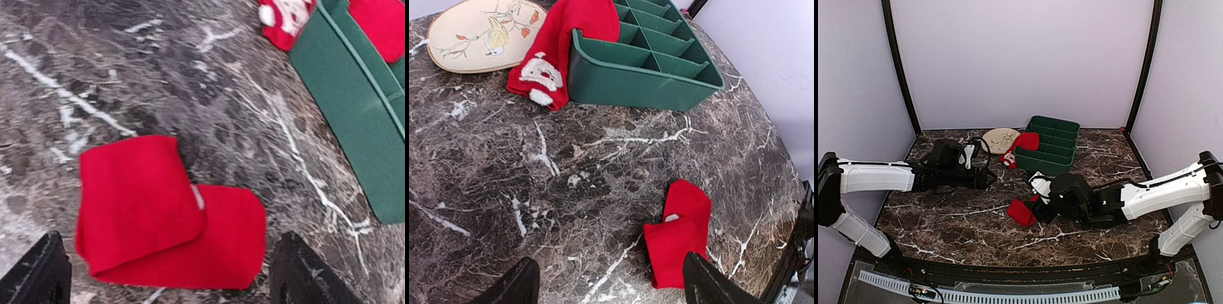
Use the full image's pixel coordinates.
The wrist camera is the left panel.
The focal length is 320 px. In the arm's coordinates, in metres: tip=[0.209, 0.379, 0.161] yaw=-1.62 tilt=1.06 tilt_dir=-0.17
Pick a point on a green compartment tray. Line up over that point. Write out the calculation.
Green compartment tray: at (381, 107)
Going straight down, the gripper lands at: (127, 268)
Gap right in the image ≈ 0.190 m
Gap up in the image ≈ 0.108 m
Image right, in the arm's axes = (cos(yaw), sin(yaw)) = (cos(-1.62), sin(-1.62)) = (-0.049, -0.999)
Image up, in the arm's axes = (-sin(yaw), cos(yaw)) = (0.999, -0.049)
Move = gap right × image right + gap up × image up = 0.190 × (-0.049, -0.999) + 0.108 × (0.999, -0.049) = (0.099, -0.195) m
New position = tip + move = (0.209, 0.379) + (0.099, -0.195) = (0.308, 0.184) m
Length of the move = √(0.099² + (-0.195)²) = 0.219 m
Already lined up (within 0.02 m)? 0.219 ≥ 0.02, so no
